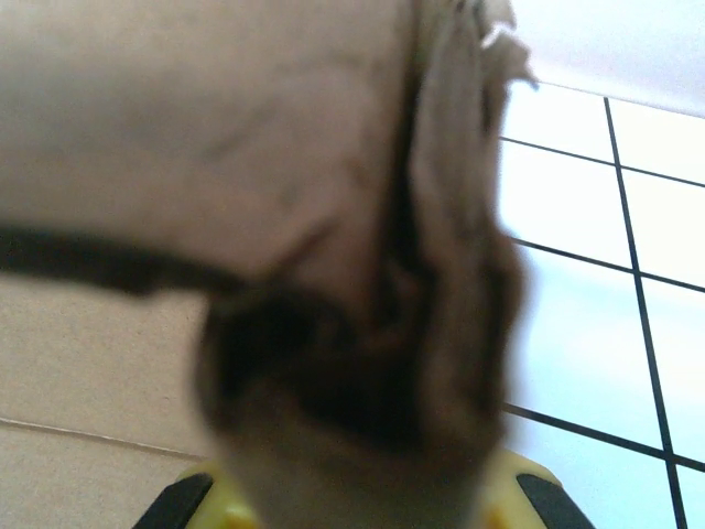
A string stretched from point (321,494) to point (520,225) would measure 22.2 cm.
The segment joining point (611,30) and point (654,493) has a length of 35.2 cm.
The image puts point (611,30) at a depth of 35.2 cm.
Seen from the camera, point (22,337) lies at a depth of 18.2 cm.
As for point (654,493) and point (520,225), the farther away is point (520,225).
